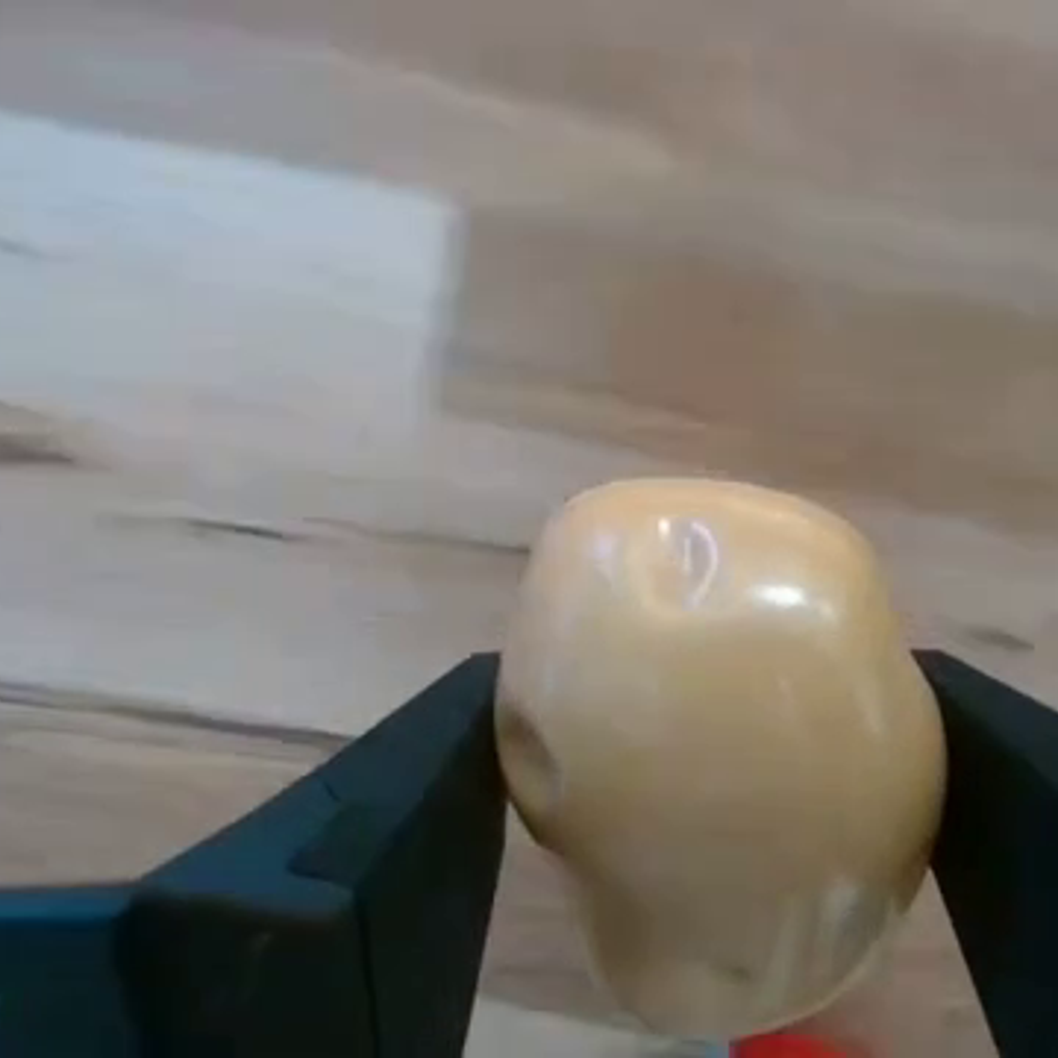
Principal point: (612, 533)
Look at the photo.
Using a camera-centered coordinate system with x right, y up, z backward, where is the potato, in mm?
(9, -19, -84)
